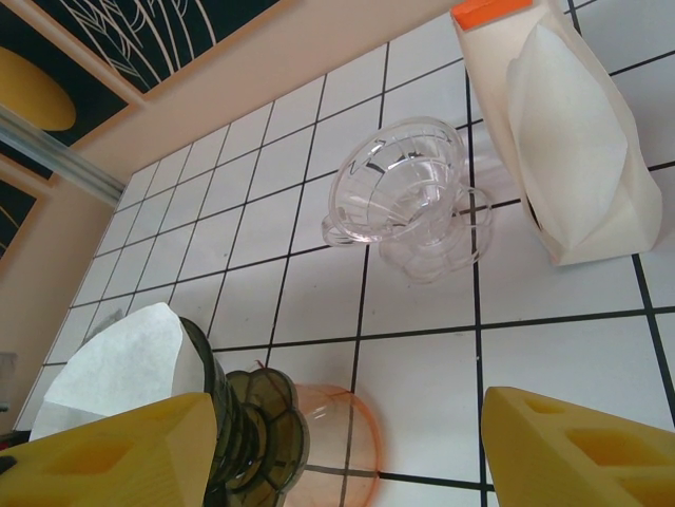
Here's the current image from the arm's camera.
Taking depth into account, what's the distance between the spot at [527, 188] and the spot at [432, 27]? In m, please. The distance is about 0.336 m.
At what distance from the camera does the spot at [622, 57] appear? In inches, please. The depth is 13.0 in.
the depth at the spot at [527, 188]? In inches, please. Maybe 10.0 in.
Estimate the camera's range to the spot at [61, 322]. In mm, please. 755 mm or so.
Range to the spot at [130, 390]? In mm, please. Looks like 219 mm.
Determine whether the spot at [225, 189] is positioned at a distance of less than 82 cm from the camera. yes
